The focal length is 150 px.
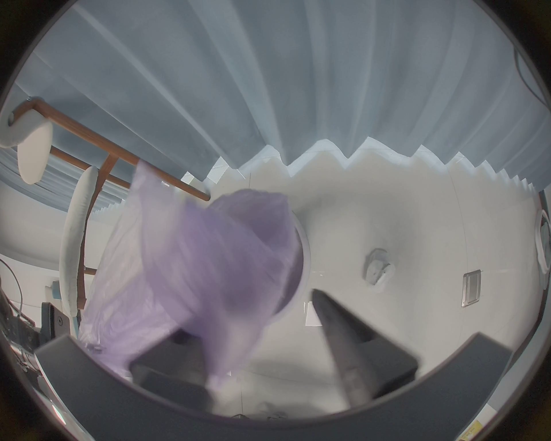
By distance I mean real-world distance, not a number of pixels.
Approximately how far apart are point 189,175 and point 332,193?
0.646 meters

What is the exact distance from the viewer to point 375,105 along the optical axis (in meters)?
0.283

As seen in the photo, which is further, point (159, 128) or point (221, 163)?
point (221, 163)

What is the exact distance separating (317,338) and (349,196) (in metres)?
0.445

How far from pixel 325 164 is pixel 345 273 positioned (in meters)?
0.366

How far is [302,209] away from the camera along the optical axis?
47.4 cm

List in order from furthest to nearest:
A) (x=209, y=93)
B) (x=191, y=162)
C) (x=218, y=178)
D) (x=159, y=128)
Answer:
(x=218, y=178) → (x=191, y=162) → (x=159, y=128) → (x=209, y=93)

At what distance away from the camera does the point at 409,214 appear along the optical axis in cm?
37.0

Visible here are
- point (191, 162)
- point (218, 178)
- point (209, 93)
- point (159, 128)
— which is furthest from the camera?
point (218, 178)

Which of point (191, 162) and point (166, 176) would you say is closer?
point (166, 176)

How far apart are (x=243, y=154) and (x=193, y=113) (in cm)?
22.5

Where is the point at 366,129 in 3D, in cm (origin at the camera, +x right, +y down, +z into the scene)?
(27.5, -27.5, 35.9)

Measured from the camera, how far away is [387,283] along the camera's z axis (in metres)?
0.349

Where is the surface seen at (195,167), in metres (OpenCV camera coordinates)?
(-0.311, -0.212, 0.519)

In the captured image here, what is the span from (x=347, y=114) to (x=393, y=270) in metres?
0.427

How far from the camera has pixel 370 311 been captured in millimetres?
342

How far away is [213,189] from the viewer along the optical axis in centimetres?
60.1

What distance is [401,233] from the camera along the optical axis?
0.367m

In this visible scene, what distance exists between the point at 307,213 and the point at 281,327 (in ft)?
1.202

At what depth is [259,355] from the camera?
0.387 metres

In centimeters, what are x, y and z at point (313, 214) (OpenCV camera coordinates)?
(12.2, -2.1, 45.9)

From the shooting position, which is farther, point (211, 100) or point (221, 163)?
point (221, 163)

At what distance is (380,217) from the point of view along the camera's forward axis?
0.397 meters
